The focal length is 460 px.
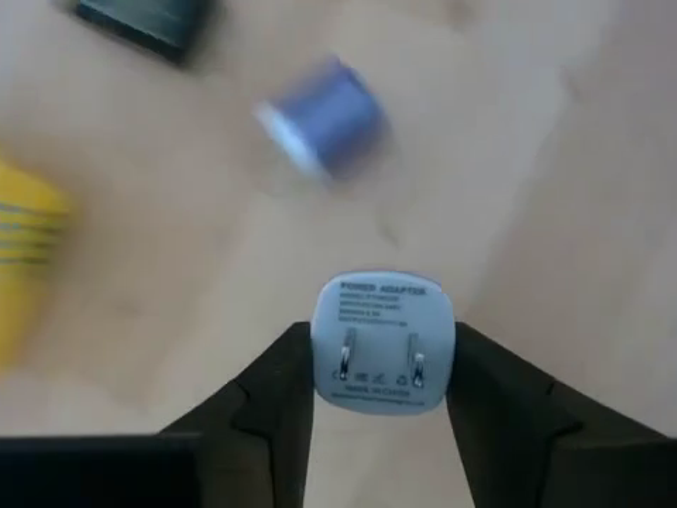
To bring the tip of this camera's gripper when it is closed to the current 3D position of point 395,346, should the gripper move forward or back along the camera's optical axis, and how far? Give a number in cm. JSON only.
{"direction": "back", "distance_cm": 1.8}

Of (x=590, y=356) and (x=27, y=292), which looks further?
(x=27, y=292)

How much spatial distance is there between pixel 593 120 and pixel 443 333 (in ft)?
0.38

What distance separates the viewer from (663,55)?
15.9cm

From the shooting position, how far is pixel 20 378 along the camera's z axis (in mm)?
199

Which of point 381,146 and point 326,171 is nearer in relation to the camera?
point 326,171

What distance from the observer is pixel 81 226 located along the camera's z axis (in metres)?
0.20

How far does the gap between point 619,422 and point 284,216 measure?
139 mm

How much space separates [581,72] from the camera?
164mm

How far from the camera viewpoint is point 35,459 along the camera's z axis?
35 millimetres

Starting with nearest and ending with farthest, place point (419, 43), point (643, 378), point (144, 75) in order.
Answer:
point (643, 378)
point (419, 43)
point (144, 75)

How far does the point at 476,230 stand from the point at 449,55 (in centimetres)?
6.8

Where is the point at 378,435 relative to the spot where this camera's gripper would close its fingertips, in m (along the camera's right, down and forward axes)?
(0.006, 0.046, 0.058)

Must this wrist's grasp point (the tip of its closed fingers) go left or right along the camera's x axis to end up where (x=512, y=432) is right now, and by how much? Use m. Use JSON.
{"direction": "right", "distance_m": 0.018}

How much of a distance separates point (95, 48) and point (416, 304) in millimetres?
199

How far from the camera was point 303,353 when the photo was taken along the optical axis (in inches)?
3.41

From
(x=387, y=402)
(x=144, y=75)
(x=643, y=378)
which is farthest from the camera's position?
(x=144, y=75)

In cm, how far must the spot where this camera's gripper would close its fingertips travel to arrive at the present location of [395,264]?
6.5

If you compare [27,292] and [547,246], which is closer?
[547,246]

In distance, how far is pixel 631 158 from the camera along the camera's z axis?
0.520ft

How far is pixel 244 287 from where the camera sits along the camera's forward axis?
18.2 cm

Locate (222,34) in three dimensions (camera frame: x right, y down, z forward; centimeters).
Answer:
(-5.0, -9.3, 19.4)

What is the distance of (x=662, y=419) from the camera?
15.0 cm

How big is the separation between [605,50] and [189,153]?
0.535 ft

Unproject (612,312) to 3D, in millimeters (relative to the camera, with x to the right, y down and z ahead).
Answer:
(93, 20, 155)

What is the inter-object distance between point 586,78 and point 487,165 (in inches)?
1.80

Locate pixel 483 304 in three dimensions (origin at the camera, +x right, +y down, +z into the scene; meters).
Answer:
(0.052, 0.018, 0.164)
